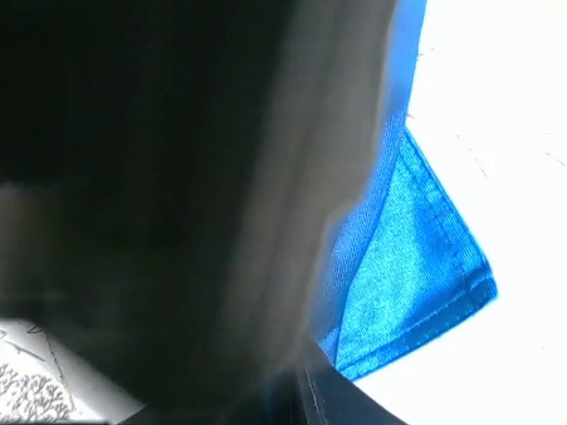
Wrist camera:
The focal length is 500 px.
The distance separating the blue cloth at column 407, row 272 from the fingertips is forty-nine millimetres.
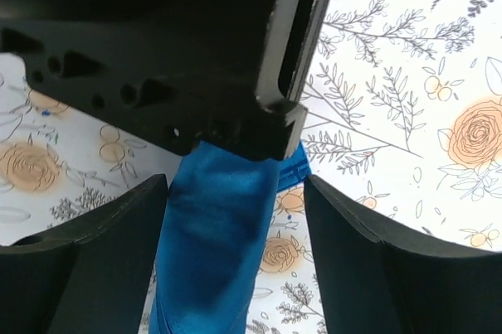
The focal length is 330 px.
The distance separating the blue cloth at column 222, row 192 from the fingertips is twelve millimetres.
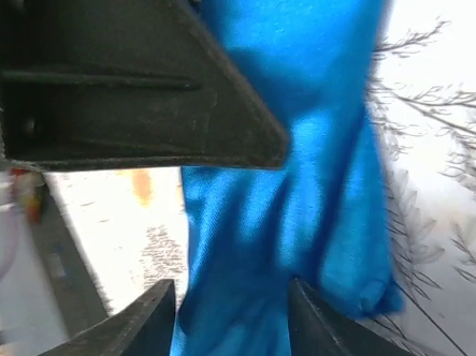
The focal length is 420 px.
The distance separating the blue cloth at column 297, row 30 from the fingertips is eighty-five millimetres.
